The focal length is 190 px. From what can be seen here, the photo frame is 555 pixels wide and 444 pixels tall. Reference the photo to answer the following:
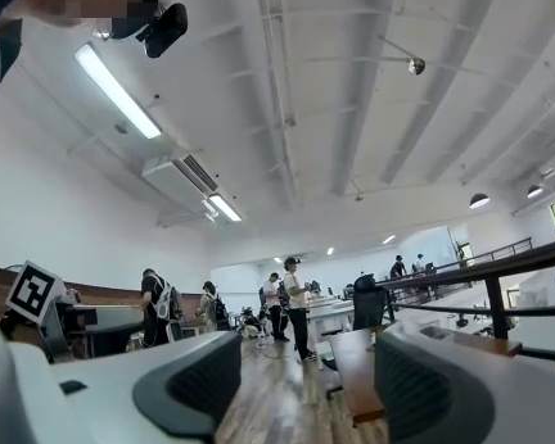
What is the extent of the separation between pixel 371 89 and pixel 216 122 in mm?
2194

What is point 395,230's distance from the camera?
4.45 metres

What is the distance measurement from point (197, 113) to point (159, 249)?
104.77 inches

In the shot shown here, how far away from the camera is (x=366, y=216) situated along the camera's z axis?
15.523 feet

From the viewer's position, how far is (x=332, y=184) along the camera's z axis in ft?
15.25

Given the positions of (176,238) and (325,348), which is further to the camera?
(176,238)

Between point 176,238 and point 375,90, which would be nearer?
point 375,90

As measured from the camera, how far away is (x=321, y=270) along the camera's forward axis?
508.4 centimetres

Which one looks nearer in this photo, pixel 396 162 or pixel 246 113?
pixel 246 113

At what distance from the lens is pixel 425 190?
176.71 inches

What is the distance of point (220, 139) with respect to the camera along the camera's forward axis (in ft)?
9.36

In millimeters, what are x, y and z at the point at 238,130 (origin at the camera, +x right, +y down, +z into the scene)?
(-602, -1369, 2771)

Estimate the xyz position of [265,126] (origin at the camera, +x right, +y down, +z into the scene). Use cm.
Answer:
(-20.1, -141.1, 273.1)

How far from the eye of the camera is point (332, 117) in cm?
286.0

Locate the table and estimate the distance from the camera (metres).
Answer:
(352, 390), 0.444 metres

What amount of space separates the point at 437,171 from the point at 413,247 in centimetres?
220.9

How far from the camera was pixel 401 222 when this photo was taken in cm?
445.3

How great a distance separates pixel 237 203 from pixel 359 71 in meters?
3.56
